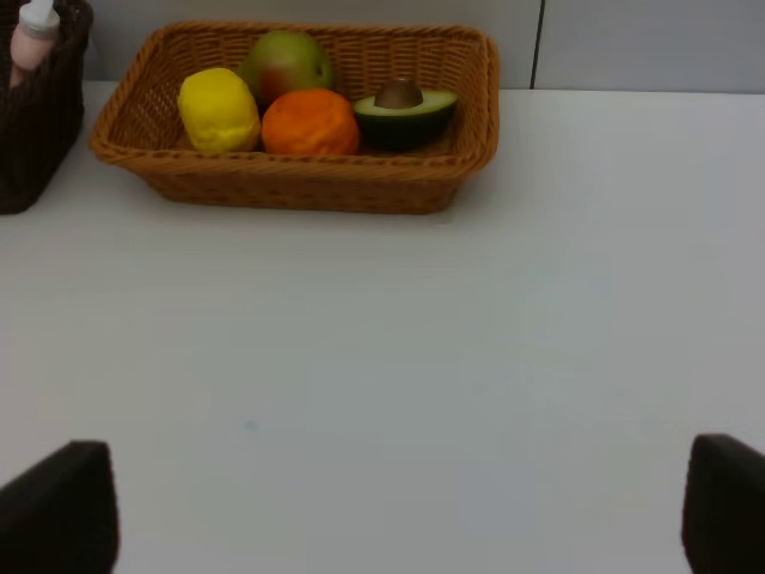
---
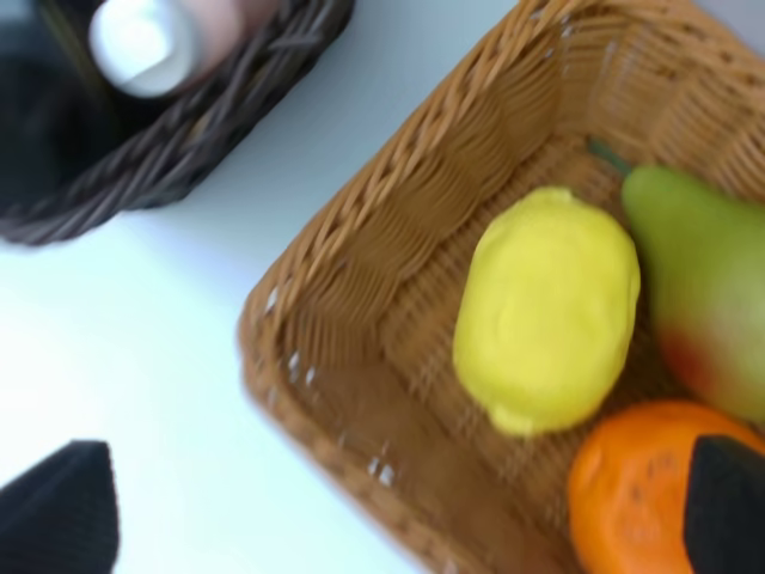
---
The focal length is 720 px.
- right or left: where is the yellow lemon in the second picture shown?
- Right.
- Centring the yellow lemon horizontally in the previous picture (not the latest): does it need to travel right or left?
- Right.
